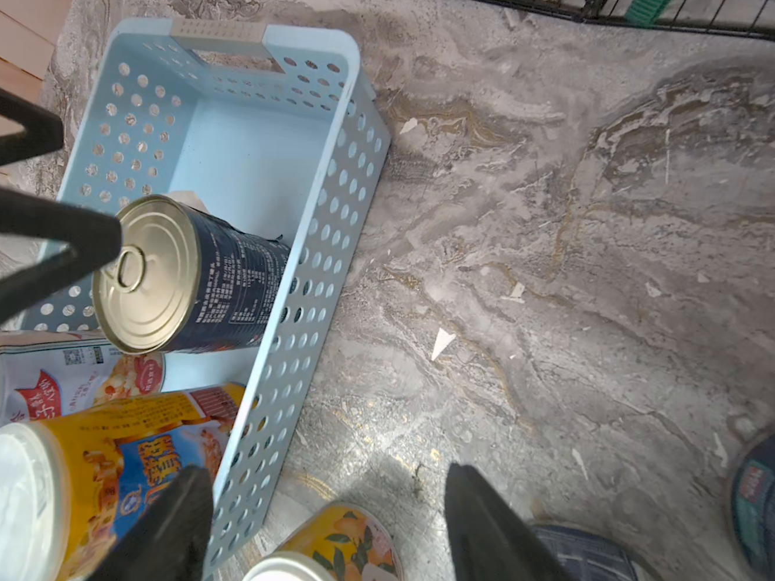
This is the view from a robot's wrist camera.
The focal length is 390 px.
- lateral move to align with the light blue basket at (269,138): Left by 5.2 cm
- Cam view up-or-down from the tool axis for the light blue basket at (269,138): Up
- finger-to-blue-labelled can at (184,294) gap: 11.6 cm
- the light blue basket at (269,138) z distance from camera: 31.3 cm
